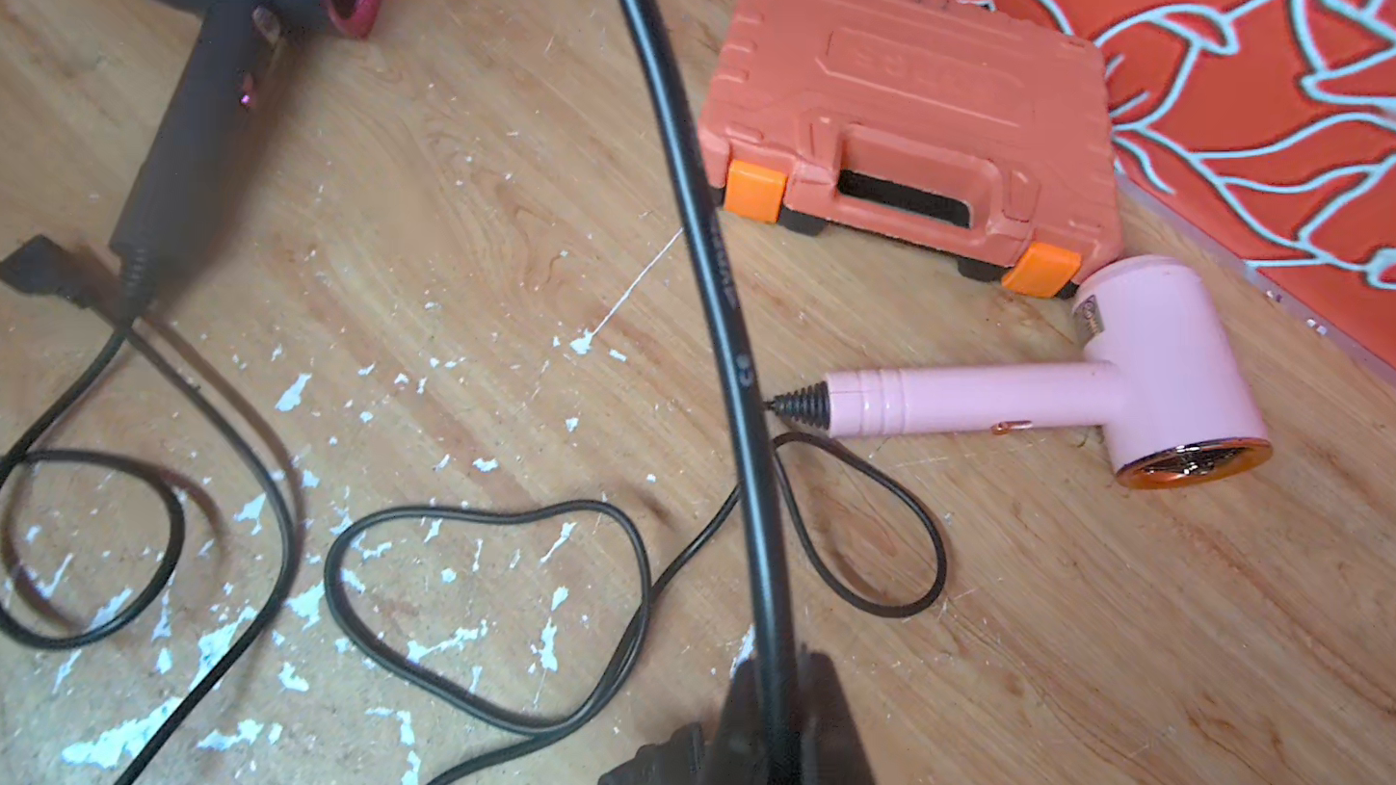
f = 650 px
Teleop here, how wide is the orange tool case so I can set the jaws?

10.2 inches

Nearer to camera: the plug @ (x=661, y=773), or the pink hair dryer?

the plug

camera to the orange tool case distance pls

16.1 inches

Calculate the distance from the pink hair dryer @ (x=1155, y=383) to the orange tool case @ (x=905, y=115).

8.1 inches

